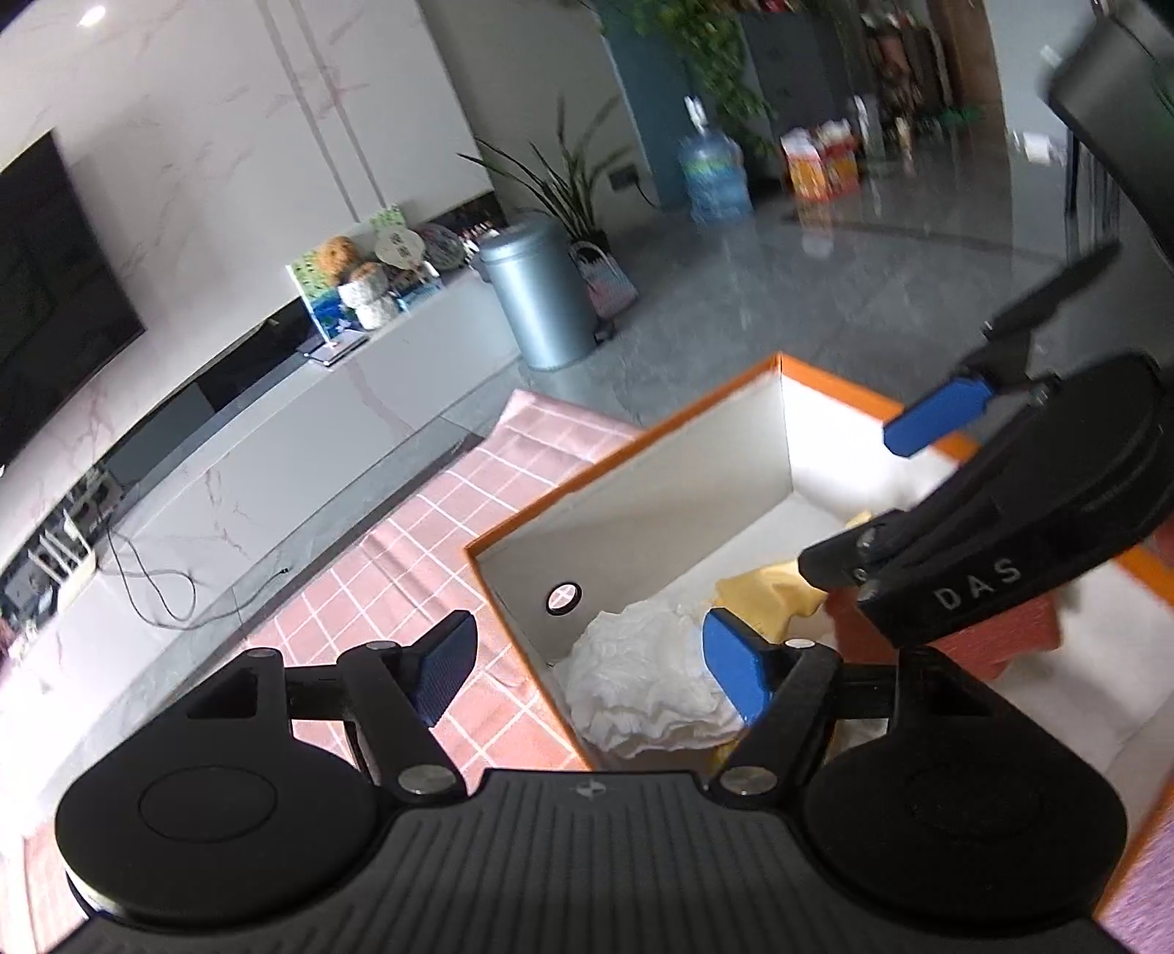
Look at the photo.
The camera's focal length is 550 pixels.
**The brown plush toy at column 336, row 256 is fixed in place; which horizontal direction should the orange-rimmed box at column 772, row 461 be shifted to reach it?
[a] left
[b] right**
[a]

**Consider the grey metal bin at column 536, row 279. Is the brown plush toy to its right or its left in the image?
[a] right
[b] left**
[b]

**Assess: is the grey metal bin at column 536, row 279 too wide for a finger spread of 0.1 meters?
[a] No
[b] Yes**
[b]

